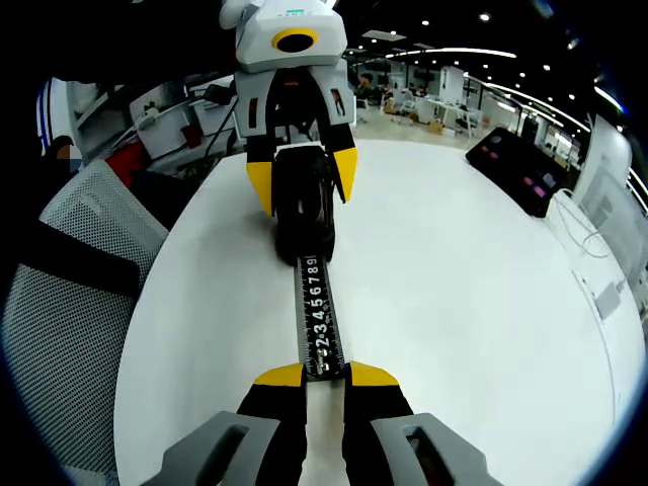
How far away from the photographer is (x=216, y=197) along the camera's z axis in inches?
11.46

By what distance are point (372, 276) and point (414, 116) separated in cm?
455.8

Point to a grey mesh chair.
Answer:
(60, 304)

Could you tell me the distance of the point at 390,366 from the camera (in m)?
0.12

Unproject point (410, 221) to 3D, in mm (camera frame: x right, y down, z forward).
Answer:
(92, -40, 217)

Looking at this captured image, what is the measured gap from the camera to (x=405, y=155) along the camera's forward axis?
0.36 meters

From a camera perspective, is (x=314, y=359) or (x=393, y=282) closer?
(x=314, y=359)

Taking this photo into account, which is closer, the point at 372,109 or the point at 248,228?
the point at 248,228

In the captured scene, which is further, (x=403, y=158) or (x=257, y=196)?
(x=403, y=158)

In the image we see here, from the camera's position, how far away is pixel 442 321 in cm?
13.9

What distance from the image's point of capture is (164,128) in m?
0.77

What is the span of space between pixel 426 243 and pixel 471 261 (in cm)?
5.1

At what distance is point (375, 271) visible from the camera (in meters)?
0.17

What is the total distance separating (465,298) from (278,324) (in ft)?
0.50

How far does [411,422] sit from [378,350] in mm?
83

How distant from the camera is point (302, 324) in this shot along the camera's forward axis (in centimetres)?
13.8

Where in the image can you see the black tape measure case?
[303,203]

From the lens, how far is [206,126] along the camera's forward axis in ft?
2.89

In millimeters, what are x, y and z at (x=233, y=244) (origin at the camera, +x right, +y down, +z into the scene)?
(-98, -14, 213)
